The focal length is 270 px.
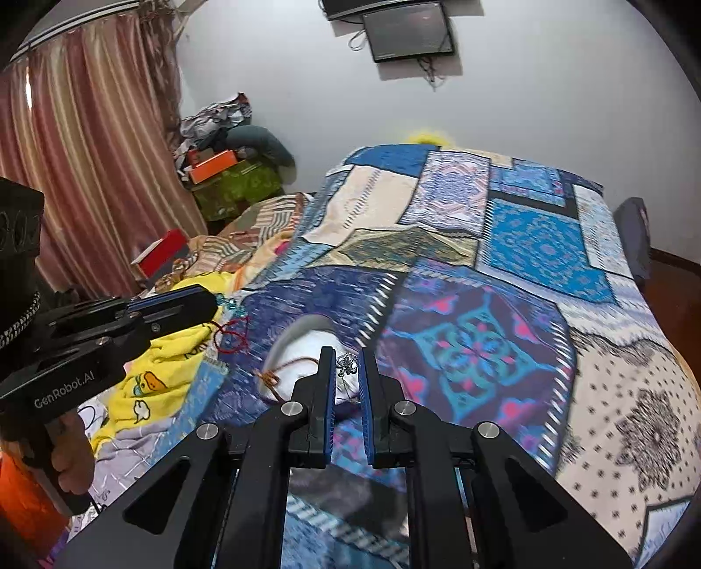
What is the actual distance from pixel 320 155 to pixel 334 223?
47.53 inches

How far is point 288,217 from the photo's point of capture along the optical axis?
100.4 centimetres

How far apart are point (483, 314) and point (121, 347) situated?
0.282 m

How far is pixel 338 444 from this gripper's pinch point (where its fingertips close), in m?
0.117

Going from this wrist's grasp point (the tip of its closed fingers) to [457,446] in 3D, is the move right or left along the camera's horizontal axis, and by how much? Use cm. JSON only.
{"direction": "right", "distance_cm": 3.2}

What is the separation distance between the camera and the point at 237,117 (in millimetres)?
1335

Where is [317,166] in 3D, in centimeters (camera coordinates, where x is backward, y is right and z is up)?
(-159.2, -15.9, 78.9)

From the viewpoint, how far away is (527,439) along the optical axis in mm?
160

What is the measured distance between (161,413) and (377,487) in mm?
426

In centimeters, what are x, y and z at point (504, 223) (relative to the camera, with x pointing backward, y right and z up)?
(-46.0, 32.5, 13.3)

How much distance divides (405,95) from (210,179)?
1183 millimetres

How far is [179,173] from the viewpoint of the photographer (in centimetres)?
148.0

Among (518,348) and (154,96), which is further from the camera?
(154,96)

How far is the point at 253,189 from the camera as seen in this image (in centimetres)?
154.2

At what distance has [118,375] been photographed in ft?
0.249

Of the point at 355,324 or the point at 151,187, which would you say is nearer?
the point at 355,324

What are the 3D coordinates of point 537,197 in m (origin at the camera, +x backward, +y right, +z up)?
(-0.465, 0.439, 0.208)

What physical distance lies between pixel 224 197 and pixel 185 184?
1.224ft

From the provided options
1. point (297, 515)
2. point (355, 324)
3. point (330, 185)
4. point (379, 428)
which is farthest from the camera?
point (330, 185)

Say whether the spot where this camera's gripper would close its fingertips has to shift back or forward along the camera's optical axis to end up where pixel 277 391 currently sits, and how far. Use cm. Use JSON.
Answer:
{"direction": "forward", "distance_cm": 9.0}

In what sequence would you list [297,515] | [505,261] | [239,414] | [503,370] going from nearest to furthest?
[297,515], [503,370], [239,414], [505,261]

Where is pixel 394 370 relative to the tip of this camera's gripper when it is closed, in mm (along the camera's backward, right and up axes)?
(-107, 46, -37)

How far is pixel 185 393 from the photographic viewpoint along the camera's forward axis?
408mm

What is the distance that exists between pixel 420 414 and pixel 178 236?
4.420 feet

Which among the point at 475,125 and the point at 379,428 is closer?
the point at 379,428

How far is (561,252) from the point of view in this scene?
375 mm

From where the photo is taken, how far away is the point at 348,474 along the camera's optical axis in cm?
17.9
